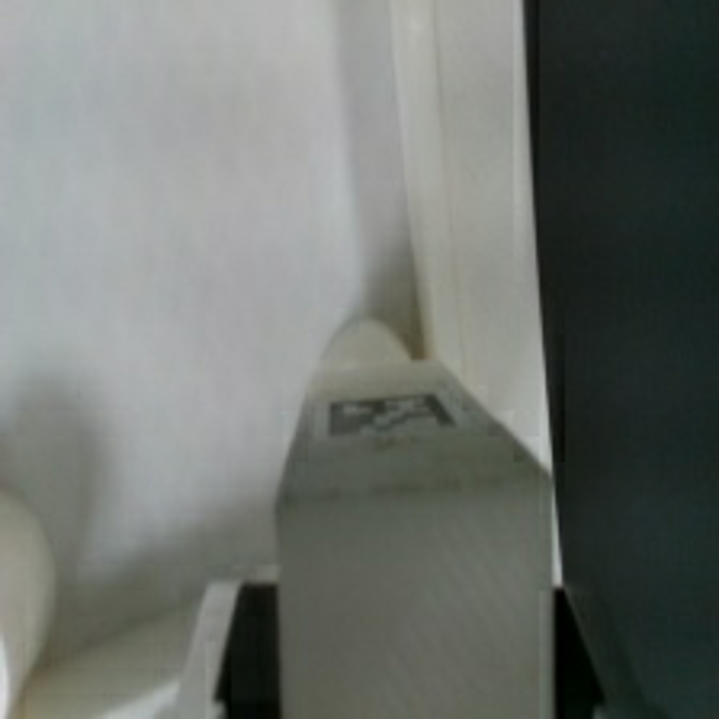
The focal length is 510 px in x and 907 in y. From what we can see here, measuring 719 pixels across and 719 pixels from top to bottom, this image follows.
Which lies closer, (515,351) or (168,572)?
(515,351)

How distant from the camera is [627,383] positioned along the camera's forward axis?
0.16 m

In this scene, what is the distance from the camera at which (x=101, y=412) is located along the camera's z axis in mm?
149

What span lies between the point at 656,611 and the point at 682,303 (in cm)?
6.0

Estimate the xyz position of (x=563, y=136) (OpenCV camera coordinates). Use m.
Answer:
(0.059, -0.036, 0.151)

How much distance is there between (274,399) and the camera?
0.15 meters

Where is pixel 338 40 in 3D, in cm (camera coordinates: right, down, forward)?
(-0.7, -4.9, 14.1)

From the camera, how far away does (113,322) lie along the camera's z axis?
14.6 cm

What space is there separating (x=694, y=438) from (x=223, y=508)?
6.04 inches

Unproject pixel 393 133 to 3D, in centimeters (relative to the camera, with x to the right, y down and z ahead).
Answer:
(0.8, -3.6, 14.6)

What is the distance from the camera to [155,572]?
0.15 metres

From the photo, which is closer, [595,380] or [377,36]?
[377,36]

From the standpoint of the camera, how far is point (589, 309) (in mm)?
159

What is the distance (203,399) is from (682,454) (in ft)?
0.51

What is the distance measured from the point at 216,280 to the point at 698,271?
14.9cm

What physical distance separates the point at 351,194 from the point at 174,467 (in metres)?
0.07

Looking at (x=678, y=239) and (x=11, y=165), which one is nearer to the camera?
(x=11, y=165)

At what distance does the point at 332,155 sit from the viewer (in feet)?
0.47

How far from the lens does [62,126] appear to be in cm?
13.8

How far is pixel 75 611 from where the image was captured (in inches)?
6.09

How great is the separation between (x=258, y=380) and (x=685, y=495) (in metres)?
0.14
